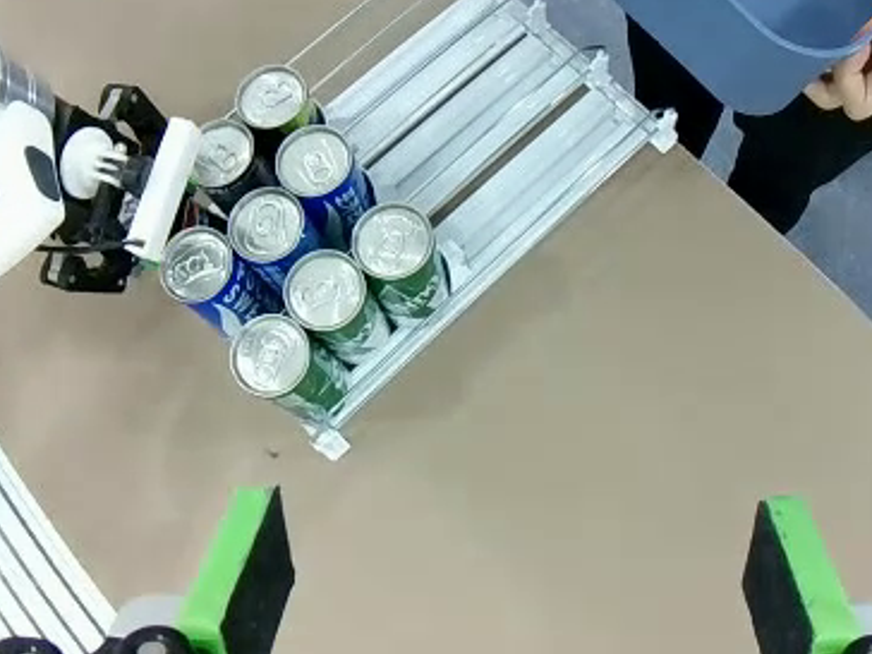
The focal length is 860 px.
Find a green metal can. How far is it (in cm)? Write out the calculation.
Location: (327, 293)
Edge pixels: (314, 331), (365, 280)
Size in the image = sqrt((365 - 314)^2 + (331 - 280)^2) = 72 px
True size ≈ 4.5 cm
Distance from the camera = focal length * true size / size in the image = 860 * 4.5 / 72 = 53.8 cm
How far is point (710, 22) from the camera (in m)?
0.422
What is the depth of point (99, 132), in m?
0.440
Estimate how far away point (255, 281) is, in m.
0.566
